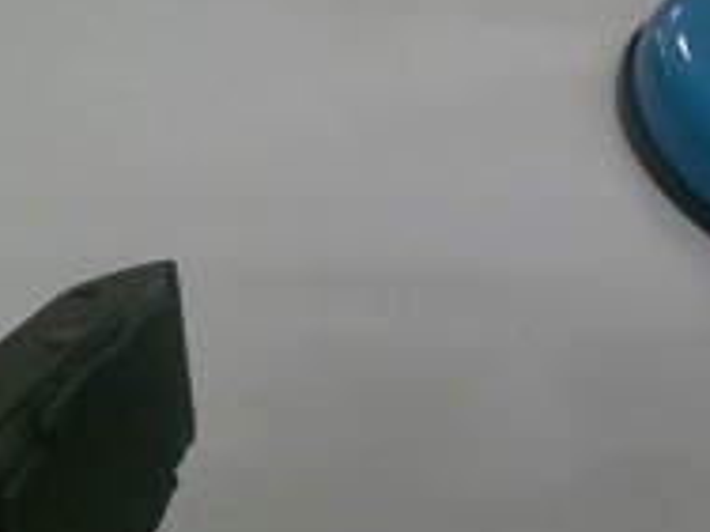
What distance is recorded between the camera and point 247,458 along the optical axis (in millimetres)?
168

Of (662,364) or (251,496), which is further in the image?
(662,364)

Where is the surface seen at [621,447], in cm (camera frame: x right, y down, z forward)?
(5.9, 4.0, 17.3)

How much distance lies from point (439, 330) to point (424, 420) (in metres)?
0.025

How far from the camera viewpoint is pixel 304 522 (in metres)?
0.159

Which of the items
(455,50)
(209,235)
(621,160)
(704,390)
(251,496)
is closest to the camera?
(251,496)

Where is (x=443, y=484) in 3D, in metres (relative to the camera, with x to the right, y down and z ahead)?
(0.018, 0.045, 0.166)

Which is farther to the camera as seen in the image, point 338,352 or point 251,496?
point 338,352

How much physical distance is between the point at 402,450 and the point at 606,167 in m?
0.110

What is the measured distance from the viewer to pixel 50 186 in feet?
0.697

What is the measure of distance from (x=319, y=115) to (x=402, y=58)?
0.038 meters

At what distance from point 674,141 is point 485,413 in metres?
0.100

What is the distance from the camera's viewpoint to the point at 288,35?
25.9 cm

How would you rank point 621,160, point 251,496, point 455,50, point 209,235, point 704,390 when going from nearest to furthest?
1. point 251,496
2. point 704,390
3. point 209,235
4. point 621,160
5. point 455,50

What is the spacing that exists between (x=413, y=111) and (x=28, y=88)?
10.5 centimetres

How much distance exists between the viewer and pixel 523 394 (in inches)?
7.11

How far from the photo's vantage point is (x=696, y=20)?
0.787 ft

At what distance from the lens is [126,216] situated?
207mm

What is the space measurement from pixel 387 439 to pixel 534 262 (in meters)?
0.064

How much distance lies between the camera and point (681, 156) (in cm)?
21.7

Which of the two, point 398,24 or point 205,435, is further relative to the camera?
point 398,24

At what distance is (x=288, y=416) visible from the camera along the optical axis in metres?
0.174

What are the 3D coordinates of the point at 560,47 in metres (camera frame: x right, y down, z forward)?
(0.068, -0.073, 0.266)
